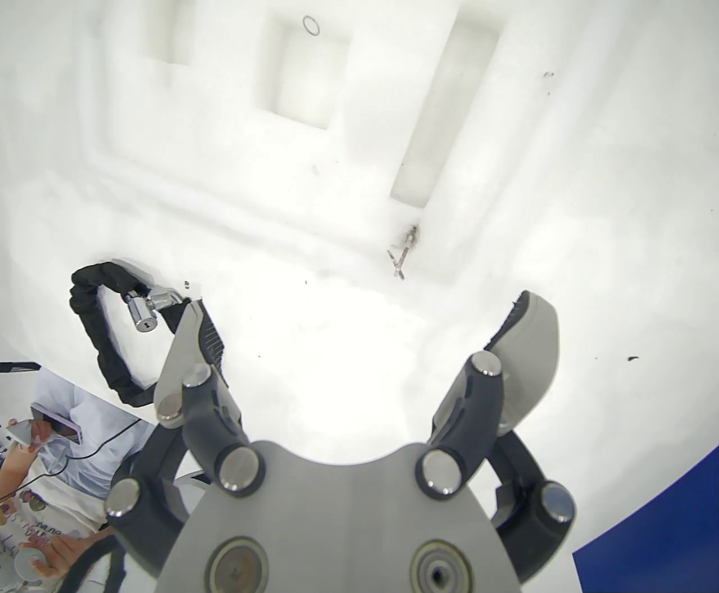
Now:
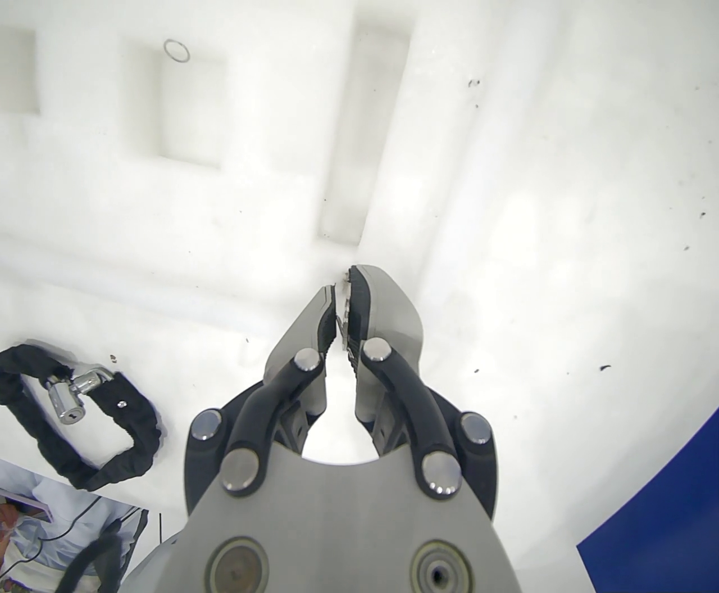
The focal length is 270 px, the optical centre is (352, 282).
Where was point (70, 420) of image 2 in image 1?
[144, 328]
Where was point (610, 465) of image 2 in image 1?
[623, 464]
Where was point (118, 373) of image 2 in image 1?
[187, 298]
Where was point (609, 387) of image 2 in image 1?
[634, 379]
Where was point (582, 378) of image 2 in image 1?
[609, 365]
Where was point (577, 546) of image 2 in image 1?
[573, 553]
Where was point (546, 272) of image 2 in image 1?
[589, 252]
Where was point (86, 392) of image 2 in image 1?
[159, 309]
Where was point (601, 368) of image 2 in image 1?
[629, 359]
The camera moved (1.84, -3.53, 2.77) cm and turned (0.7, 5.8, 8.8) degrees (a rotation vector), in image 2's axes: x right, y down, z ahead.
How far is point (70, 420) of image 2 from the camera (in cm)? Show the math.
In image 1: (144, 328)
Lens distortion: too large to triangulate
Estimated depth ~ 20.2 cm
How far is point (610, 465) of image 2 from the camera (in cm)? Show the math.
In image 1: (623, 464)
Lens distortion: too large to triangulate
Estimated depth ~ 23.1 cm
